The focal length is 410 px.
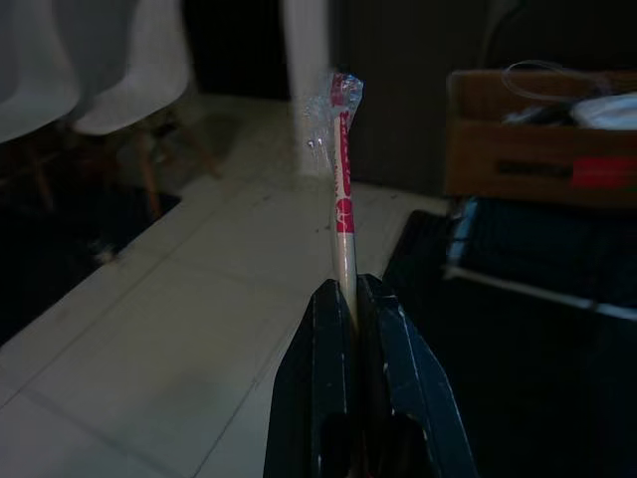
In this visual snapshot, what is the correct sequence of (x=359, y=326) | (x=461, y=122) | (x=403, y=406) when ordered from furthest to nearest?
(x=461, y=122) → (x=359, y=326) → (x=403, y=406)

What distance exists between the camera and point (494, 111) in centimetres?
101.2

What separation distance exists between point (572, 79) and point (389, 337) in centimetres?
109.4

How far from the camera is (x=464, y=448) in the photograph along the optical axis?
6.1 cm

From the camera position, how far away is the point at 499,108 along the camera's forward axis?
1.01 meters

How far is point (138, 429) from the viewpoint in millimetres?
910

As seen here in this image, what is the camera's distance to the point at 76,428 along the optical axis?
3.019 ft

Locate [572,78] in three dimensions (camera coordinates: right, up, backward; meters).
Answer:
(0.573, 0.365, -0.932)

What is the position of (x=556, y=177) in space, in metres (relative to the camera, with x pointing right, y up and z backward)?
(0.468, 0.119, -0.813)

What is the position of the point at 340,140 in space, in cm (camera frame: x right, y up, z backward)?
(0.6, 3.0, -12.9)

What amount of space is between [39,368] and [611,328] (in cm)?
146.9

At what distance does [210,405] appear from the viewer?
0.94 meters

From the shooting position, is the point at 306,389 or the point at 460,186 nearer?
the point at 306,389

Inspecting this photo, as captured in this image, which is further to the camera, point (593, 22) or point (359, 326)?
point (593, 22)

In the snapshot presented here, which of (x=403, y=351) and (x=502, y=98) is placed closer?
(x=403, y=351)

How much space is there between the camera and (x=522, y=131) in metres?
0.78

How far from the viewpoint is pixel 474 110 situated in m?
1.02

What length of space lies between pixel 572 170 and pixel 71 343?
128.6 centimetres

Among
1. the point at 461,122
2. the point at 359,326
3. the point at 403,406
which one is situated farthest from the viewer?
the point at 461,122

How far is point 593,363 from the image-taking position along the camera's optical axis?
95.8 cm

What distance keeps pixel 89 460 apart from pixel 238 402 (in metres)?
0.33

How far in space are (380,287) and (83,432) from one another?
1075mm
